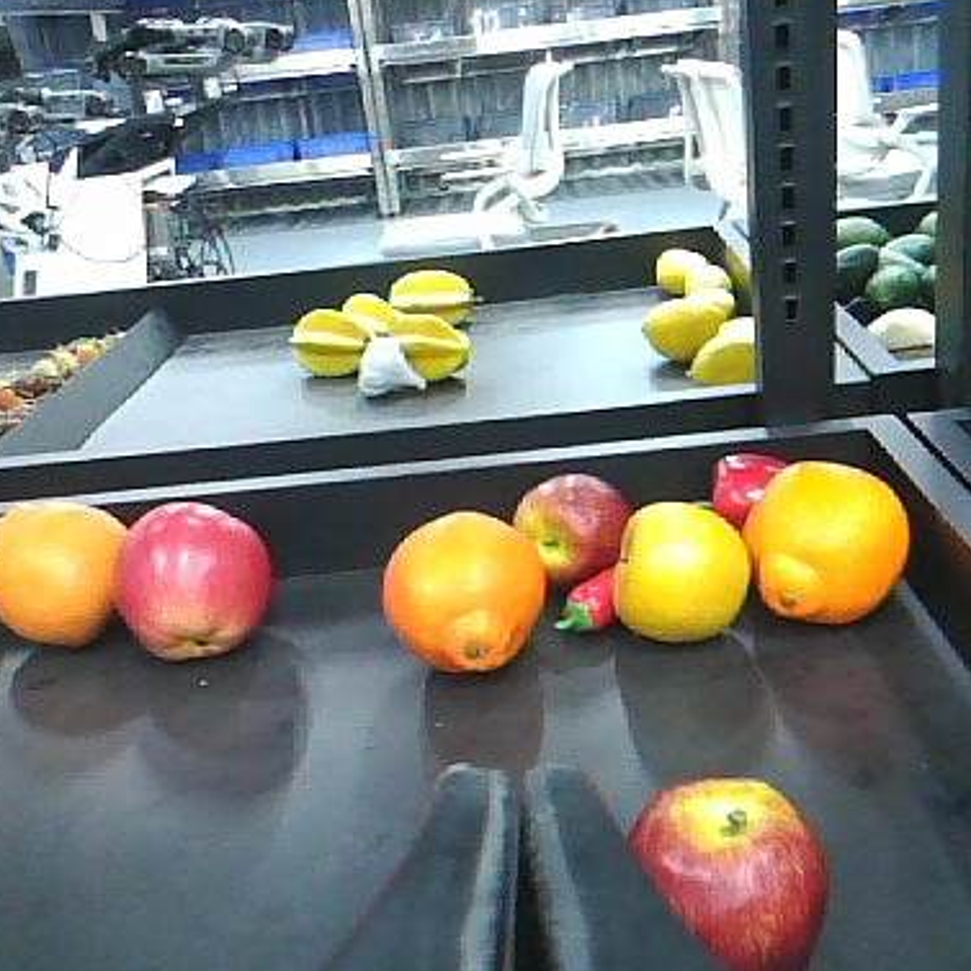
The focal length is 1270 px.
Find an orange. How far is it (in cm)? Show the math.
Location: (462, 585)
Opposite edges: (385, 591), (544, 591)
Apparent size = 544 - 385 = 159 px
True size ~ 9.1 cm
Distance = focal length * true size / apparent size = 1270 * 9.1 / 159 = 72.7 cm
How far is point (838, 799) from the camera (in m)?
0.590
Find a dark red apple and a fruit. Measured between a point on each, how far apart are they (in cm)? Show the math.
Dark red apple: at (194, 565), depth ~ 76.4 cm
Fruit: at (830, 534), depth ~ 71.2 cm
Gap in the image plane ~ 36.9 cm
Depth gap = 76.4 - 71.2 = 5.2 cm
Straight-line distance = sqrt(gap in the image plane**2 + depth gap**2) = sqrt(36.9**2 + 5.2**2) = 37.3 cm
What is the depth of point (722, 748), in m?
0.643
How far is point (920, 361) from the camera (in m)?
0.981
